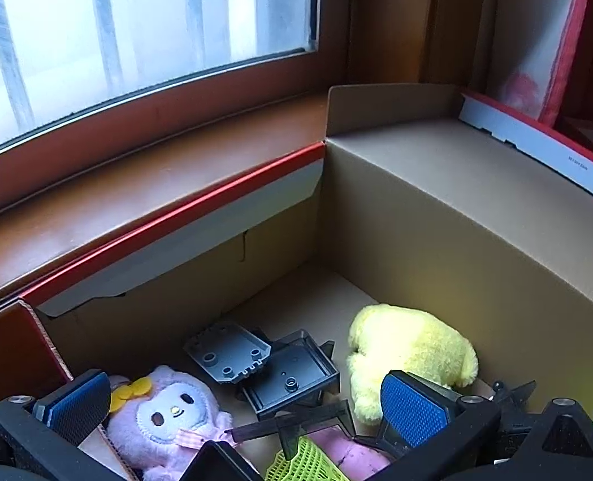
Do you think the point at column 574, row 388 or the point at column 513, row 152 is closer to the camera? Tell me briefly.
The nearer one is the point at column 574, row 388.
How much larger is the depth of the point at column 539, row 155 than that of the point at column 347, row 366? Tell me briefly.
0.124m behind.
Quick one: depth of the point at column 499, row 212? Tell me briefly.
I'd say 0.271m.
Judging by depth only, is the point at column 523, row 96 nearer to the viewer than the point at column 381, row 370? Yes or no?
No.
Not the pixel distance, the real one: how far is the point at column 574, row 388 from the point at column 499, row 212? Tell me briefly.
Best guess: 0.134m.
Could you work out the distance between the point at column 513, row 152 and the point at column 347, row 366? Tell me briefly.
Looks like 0.295m.
